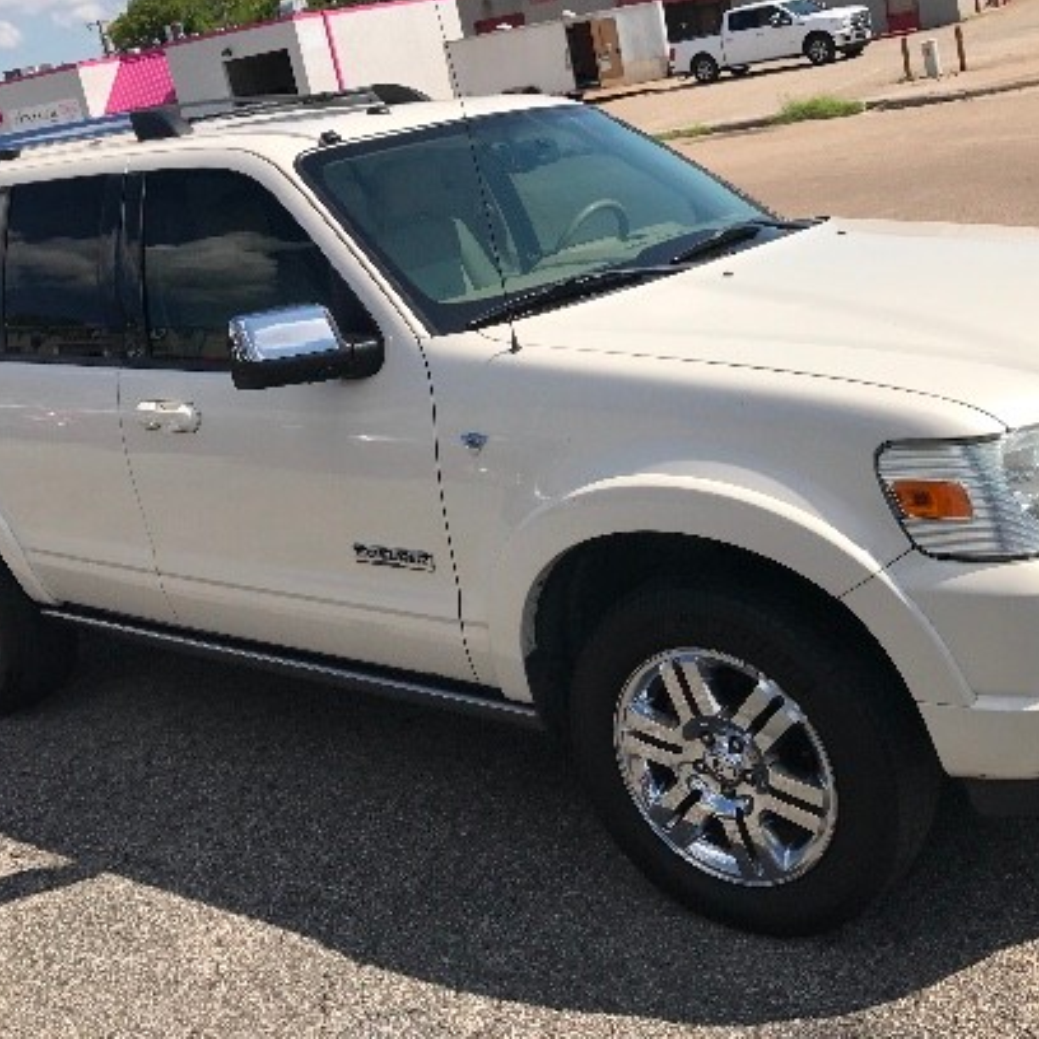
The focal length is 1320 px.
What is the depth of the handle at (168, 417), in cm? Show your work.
Opposite edges: (136, 413), (201, 420)
Actual size ~ 16.4 cm
Size in the image = sqrt((201 - 136)**2 + (420 - 413)**2) = 65 px
Distance = focal length * actual size / size in the image = 1320 * 16.4 / 65 = 333.0 cm
